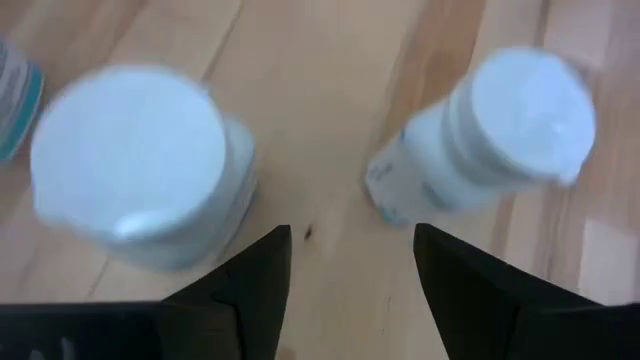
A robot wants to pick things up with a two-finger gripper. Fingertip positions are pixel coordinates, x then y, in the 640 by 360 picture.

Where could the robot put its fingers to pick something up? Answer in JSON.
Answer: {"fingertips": [[94, 276], [244, 111]]}

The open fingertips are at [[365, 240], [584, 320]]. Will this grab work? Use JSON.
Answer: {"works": false, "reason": "misses"}

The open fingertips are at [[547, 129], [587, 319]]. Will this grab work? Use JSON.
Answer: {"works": false, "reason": "slips"}

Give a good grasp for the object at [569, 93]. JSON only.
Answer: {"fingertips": [[421, 77], [516, 229]]}

